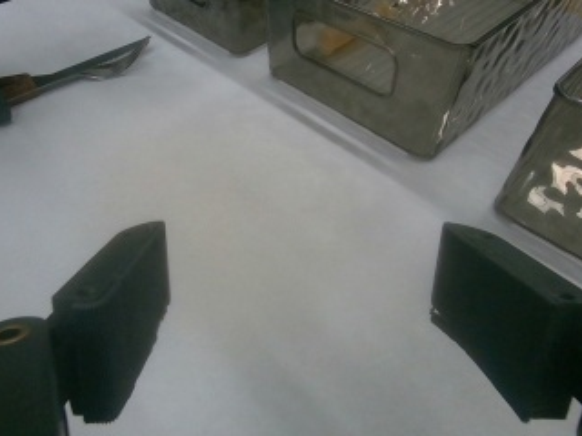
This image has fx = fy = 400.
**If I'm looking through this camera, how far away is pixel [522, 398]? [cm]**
7.6 cm.

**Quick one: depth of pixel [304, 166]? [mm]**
254 mm.

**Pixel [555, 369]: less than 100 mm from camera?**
Yes.

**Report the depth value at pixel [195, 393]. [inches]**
6.6 in.

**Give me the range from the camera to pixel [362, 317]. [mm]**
190 mm.

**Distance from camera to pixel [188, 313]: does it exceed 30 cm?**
No.

